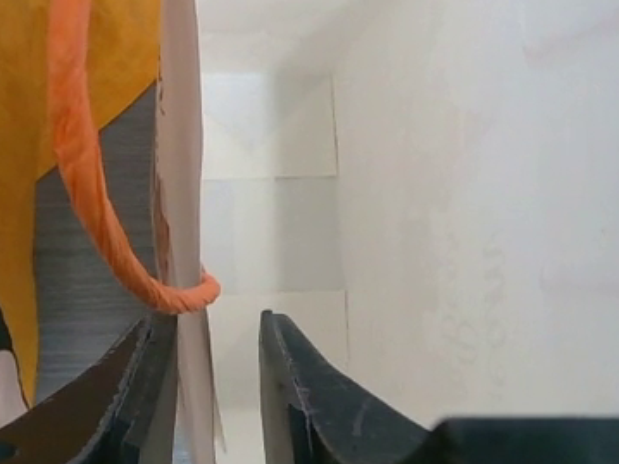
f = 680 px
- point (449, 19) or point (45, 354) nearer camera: point (449, 19)
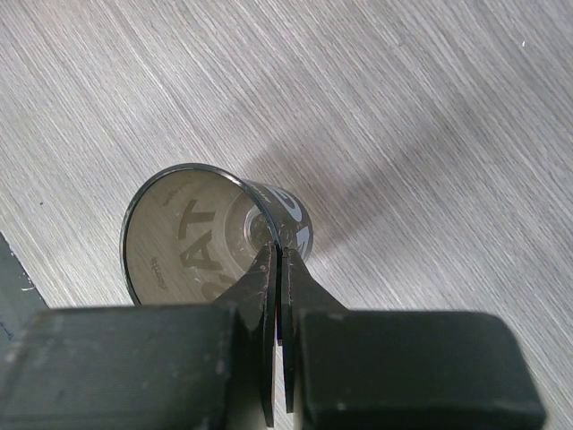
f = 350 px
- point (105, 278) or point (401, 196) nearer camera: point (401, 196)
